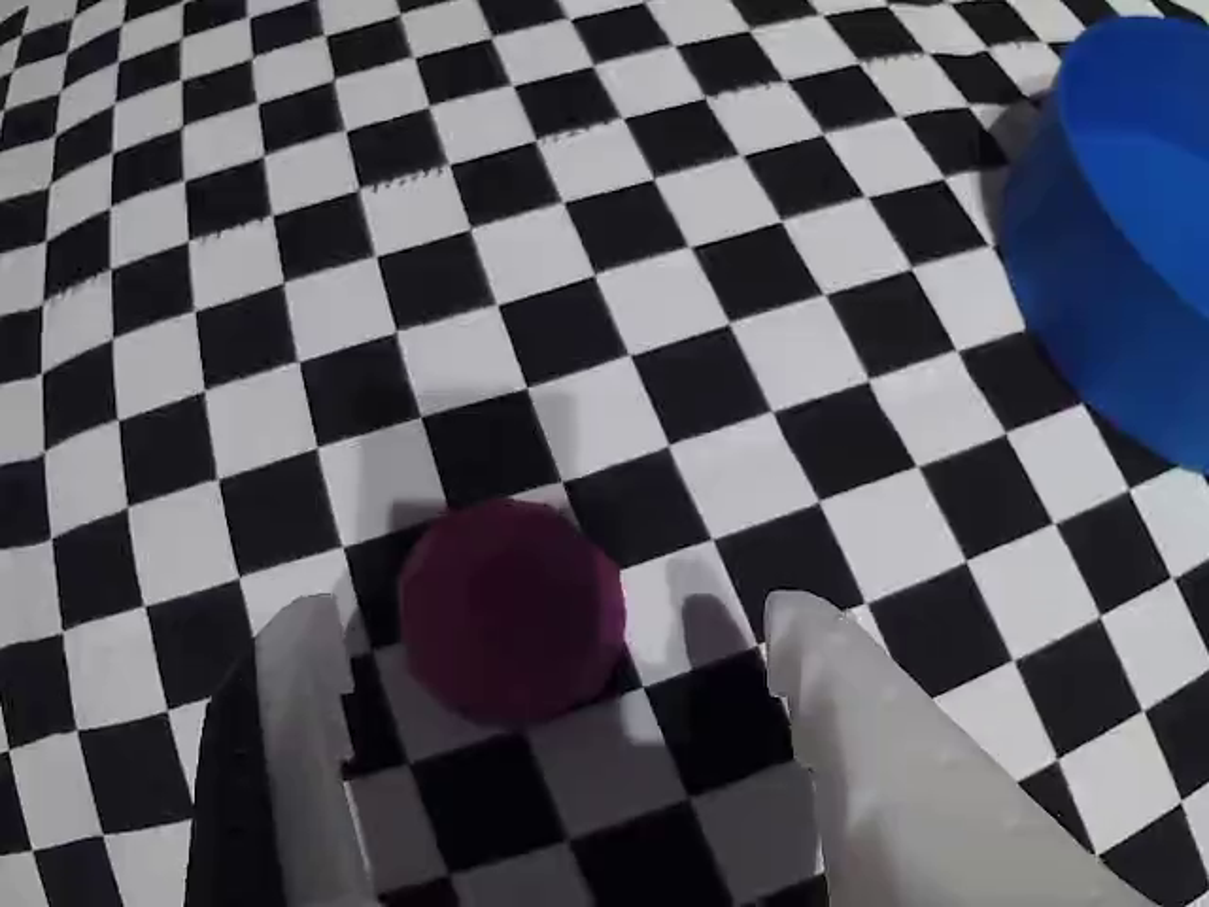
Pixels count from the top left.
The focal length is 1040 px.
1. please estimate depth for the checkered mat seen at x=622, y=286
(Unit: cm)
It's about 20.1 cm away.
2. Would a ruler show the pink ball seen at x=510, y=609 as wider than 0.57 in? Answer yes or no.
Yes.
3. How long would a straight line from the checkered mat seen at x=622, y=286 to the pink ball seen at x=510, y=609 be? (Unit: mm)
It comes to 82 mm.
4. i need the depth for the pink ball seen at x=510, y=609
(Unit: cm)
The depth is 14.1 cm.
